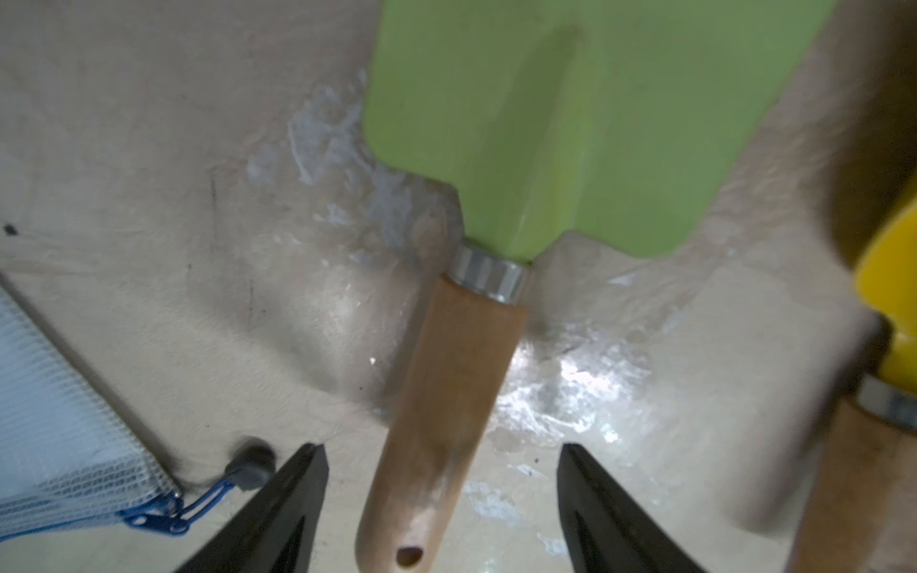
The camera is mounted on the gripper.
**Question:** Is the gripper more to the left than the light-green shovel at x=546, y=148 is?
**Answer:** Yes.

